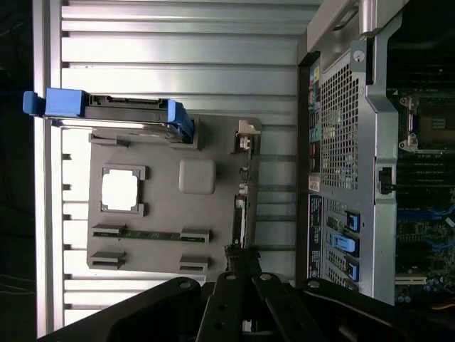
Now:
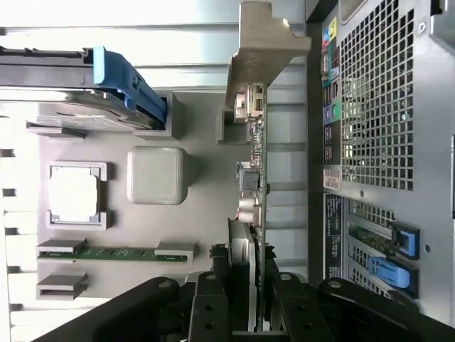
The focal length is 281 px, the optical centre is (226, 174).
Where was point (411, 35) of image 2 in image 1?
[357, 93]
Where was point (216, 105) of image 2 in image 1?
[229, 124]
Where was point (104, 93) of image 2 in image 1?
[168, 125]
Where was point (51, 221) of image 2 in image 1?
[101, 210]
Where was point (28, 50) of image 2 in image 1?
[126, 99]
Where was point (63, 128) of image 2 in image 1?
[117, 140]
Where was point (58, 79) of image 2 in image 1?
[143, 116]
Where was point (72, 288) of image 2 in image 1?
[116, 260]
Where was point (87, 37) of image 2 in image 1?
[132, 70]
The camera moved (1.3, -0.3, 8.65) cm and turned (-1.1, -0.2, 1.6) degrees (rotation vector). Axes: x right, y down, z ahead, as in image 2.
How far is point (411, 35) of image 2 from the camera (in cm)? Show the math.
Match in image 1: (357, 93)
Lens distortion: small
Without the rotation = (357, 93) rotated by (1.1, 0.2, -1.6) degrees = (357, 83)
Parallax in x = 357 - 411 = -54 px
Pixels from centre = 357 - 226 = 131 px
Depth = (focal length · move right - pixels from centre · move ahead) / parallax = (281 · 1.3 - 131 · 8.65) / (-54) = (365.3 - 1133.15) / (-54) = -767.85 / (-54) = 14.2 cm
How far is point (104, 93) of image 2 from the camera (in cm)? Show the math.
Match in image 1: (168, 125)
Lens distortion: small
Without the rotation = (168, 125) rotated by (1.1, 0.2, -1.6) degrees = (167, 121)
Parallax in x = 167 - 104 = 63 px
Pixels from centre = 167 - 226 = -59 px
Depth = (focal length · move right - pixels from centre · move ahead) / parallax = (281 · 1.3 - (-59) · 8.65) / 63 = (365.3 - (-510.35)) / 63 = 875.65 / 63 = 13.9 cm
